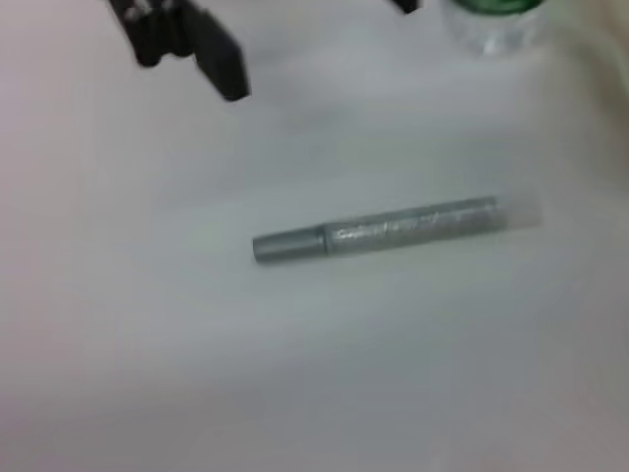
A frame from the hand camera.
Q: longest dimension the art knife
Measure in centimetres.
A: roughly 13.1 cm
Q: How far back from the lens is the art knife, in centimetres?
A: roughly 30.2 cm
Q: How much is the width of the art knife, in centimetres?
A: roughly 1.6 cm
